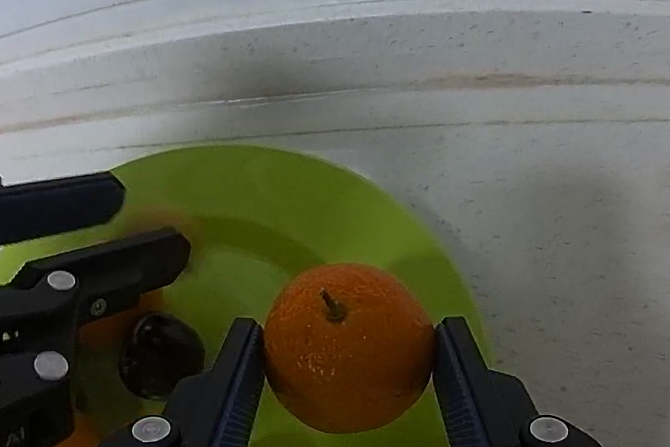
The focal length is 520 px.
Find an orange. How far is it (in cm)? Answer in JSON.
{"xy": [347, 332], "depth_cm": 9.9}
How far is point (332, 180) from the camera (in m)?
0.197
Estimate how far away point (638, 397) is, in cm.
14.4
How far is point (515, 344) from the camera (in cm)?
16.5
